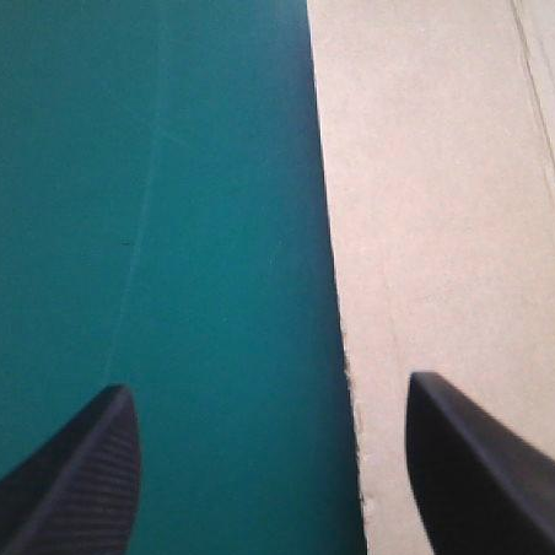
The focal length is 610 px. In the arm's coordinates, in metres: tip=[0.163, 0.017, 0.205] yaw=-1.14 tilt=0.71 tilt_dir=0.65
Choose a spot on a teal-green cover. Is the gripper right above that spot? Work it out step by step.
Teal-green cover: at (60, 184)
Spot straight below the gripper: (335, 446)
Error right in the image ≈ -0.140 m
Error up in the image ≈ 0.143 m
Image right, in the arm's axes = (cos(yaw), sin(yaw)) = (cos(-1.14), sin(-1.14)) = (0.418, -0.909)
Image up, in the arm's axes = (-sin(yaw), cos(yaw)) = (0.909, 0.418)
Move = error right × image right + error up × image up = -0.140 × (0.418, -0.909) + 0.143 × (0.909, 0.418) = (0.071, 0.187) m
Target = tip + move = (0.163, 0.017) + (0.071, 0.187) = (0.234, 0.204) m
Length of the move = √(0.071² + 0.187²) = 0.200 m
Lined up (within 0.02 m)? 0.200 ≥ 0.02, so no
